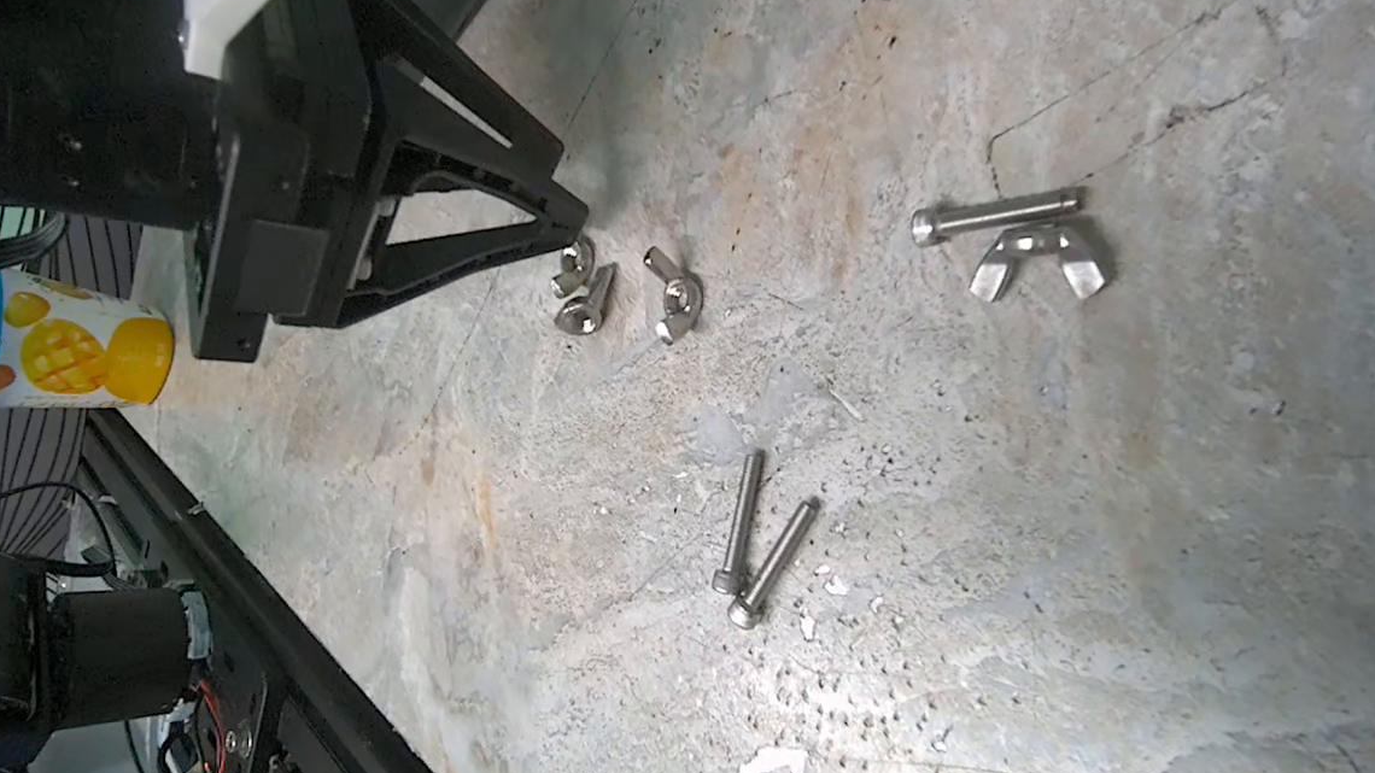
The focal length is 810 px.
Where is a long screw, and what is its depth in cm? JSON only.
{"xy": [749, 605], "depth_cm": 21.3}
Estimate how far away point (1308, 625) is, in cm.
14.2
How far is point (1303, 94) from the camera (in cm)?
14.9
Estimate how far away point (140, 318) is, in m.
0.528
